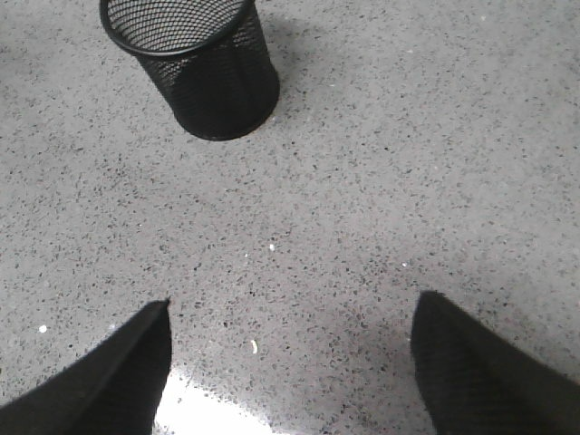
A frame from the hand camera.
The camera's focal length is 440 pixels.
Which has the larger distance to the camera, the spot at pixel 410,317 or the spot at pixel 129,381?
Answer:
spot at pixel 410,317
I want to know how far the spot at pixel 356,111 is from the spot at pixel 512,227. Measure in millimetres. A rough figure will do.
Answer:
127
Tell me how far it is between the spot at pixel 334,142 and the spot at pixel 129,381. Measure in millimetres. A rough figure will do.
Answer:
241
